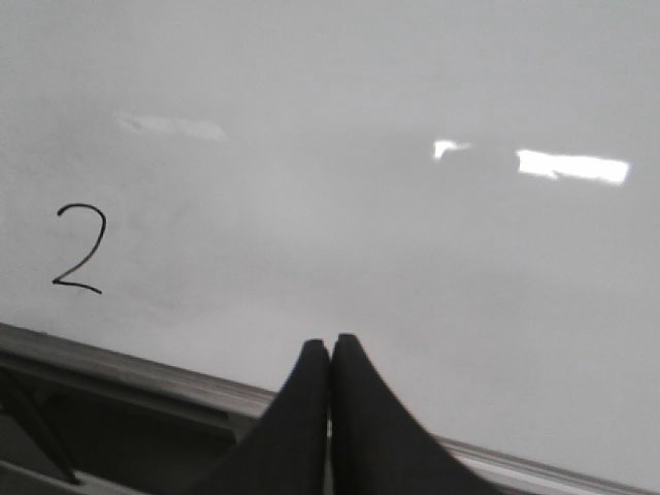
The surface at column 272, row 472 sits 2.6 inches from the camera.
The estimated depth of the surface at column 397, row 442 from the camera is 2.9 inches.
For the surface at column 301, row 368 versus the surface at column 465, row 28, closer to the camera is the surface at column 301, row 368.
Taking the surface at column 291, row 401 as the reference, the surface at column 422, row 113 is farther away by 7.3 inches.
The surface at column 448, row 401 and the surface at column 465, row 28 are 8.0 inches apart.
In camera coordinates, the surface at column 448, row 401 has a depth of 11.5 inches.
